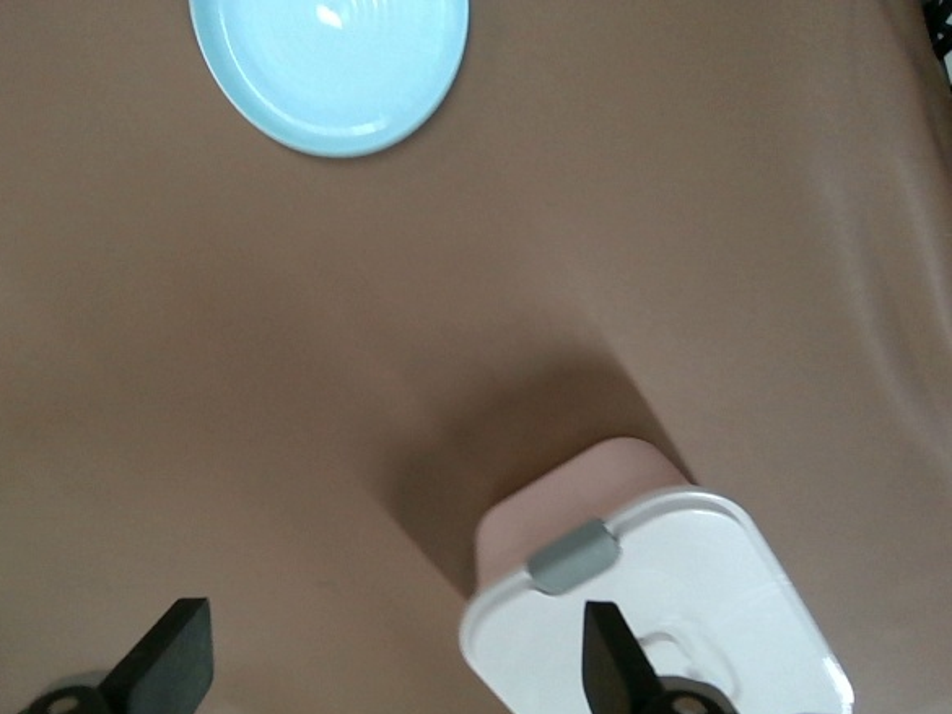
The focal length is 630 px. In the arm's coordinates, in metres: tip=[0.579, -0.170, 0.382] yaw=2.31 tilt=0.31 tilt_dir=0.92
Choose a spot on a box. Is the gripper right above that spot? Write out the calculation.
Box: at (724, 570)
Going straight down, the gripper lands at: (395, 293)
Offset right in the picture ≈ 0.233 m
Offset up in the picture ≈ -0.178 m
Picture right, in the arm's axes = (cos(yaw), sin(yaw)) = (cos(2.31), sin(2.31)) = (-0.674, 0.739)
Picture up, in the arm's axes = (-sin(yaw), cos(yaw)) = (-0.739, -0.674)
Move = offset right · picture right + offset up · picture up = 0.233 · (-0.674, 0.739) + (-0.178) · (-0.739, -0.674) = (-0.026, 0.292) m
Target = tip + move = (0.579, -0.170) + (-0.026, 0.292) = (0.553, 0.122) m
Length of the move = √((-0.026)² + 0.292²) = 0.293 m
Lined up (within 0.02 m)? 0.293 ≥ 0.02, so no
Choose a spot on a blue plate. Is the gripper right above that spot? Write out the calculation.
Blue plate: at (329, 65)
Going straight down, the gripper lands at: (395, 293)
Offset right in the picture ≈ -0.038 m
Offset up in the picture ≈ 0.169 m
Picture right, in the arm's axes = (cos(yaw), sin(yaw)) = (cos(2.31), sin(2.31)) = (-0.674, 0.739)
Picture up, in the arm's axes = (-sin(yaw), cos(yaw)) = (-0.739, -0.674)
Move = offset right · picture right + offset up · picture up = -0.038 · (-0.674, 0.739) + 0.169 · (-0.739, -0.674) = (-0.099, -0.142) m
Target = tip + move = (0.579, -0.170) + (-0.099, -0.142) = (0.480, -0.312) m
Length of the move = √((-0.099)² + (-0.142)²) = 0.173 m
Lined up (within 0.02 m)? 0.173 ≥ 0.02, so no
